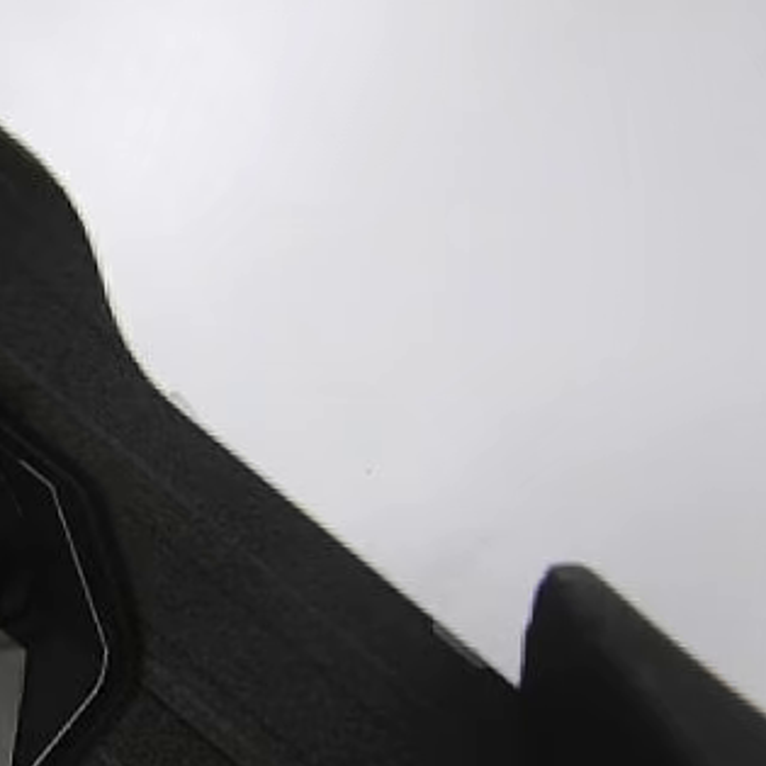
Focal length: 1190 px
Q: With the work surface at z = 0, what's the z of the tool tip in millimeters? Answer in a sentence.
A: I'd estimate 153 mm.
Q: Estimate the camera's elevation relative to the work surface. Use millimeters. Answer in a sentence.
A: The camera is at 276 mm.
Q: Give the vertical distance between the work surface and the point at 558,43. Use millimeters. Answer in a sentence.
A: Its height is 0 mm.
